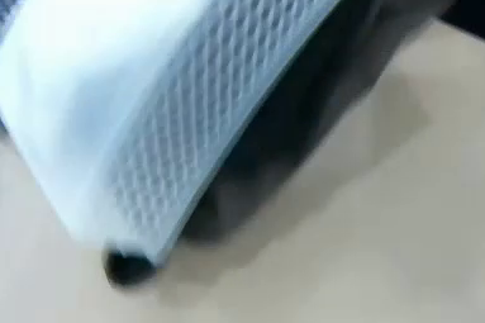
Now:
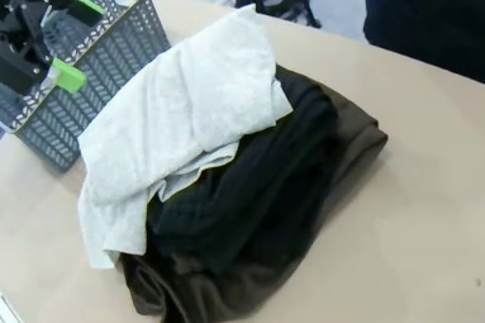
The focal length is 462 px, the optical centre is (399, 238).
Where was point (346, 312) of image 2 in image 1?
[345, 310]
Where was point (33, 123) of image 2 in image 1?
out of view
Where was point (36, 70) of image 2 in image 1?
out of view
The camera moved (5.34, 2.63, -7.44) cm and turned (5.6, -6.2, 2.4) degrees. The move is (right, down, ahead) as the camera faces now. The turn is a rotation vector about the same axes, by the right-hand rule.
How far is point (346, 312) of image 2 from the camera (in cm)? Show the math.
Match in image 1: (345, 310)
Lens distortion: small
Corrected for the turn = (345, 310) rotated by (-5.6, 6.2, -2.4) degrees = (399, 358)
Shift in x = 399 - 346 = 53 px
Pixels from centre = 399 - 399 = 0 px
Depth = (focal length × move right - pixels from centre × move ahead) / shift = (462 × 5.34 - 0 × (-7.44)) / 53 = (2467.08 - 0) / 53 = 2467.08 / 53 = 46.5 cm
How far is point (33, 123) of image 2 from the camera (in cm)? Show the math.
Match in image 1: out of view, so can't triangulate
Depth by eye ≈ 47.4 cm
